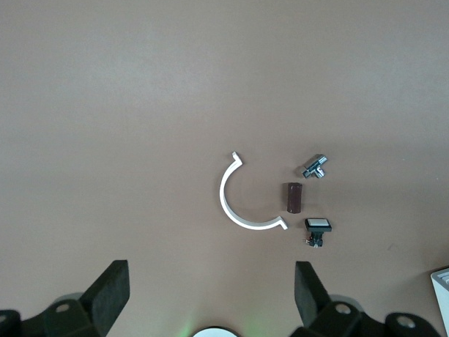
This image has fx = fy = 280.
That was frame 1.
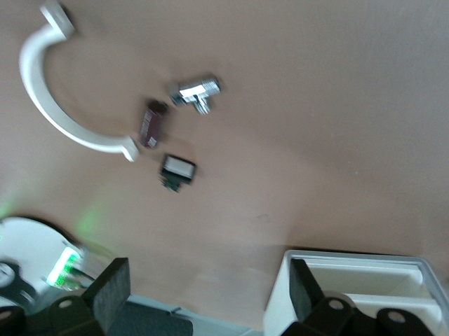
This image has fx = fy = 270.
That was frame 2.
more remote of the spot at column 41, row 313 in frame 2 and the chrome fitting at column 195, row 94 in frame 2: The chrome fitting at column 195, row 94 in frame 2.
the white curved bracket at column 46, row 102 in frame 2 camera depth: 35.5 centimeters.
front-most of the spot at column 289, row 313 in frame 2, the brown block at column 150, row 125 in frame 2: The brown block at column 150, row 125 in frame 2.
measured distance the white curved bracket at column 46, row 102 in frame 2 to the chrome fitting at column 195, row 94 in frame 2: 20.3 centimeters.
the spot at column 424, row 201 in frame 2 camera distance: 43.8 centimeters.
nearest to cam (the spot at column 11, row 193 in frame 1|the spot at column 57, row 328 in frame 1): The spot at column 57, row 328 in frame 1.
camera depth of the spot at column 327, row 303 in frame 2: 10.6 centimeters.
